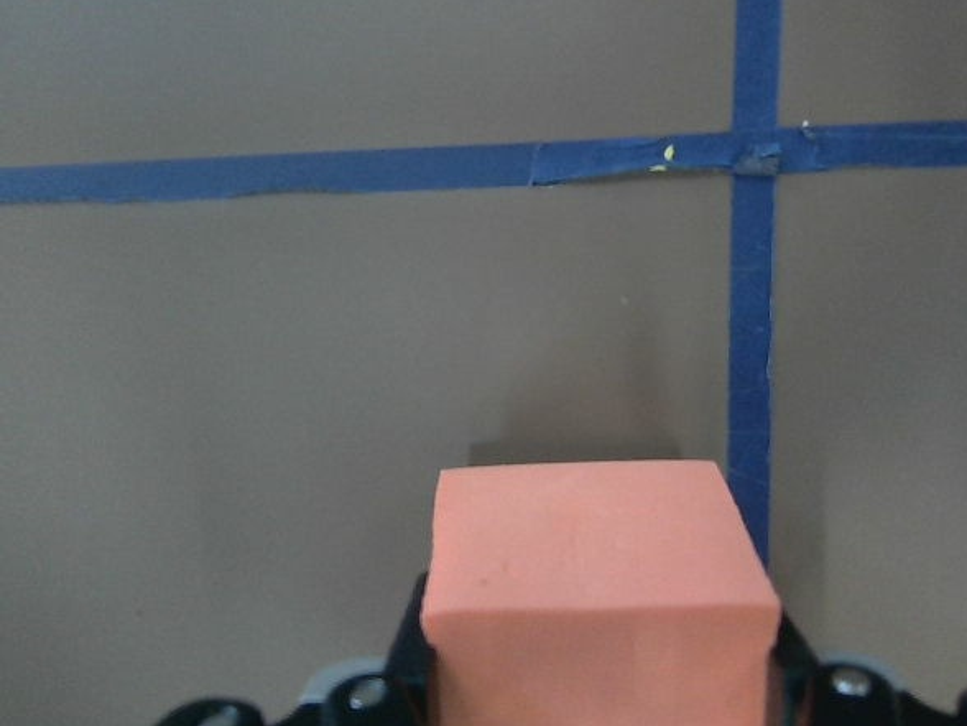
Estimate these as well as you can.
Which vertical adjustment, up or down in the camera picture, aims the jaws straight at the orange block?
up
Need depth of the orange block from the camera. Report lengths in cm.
~12.6 centimetres
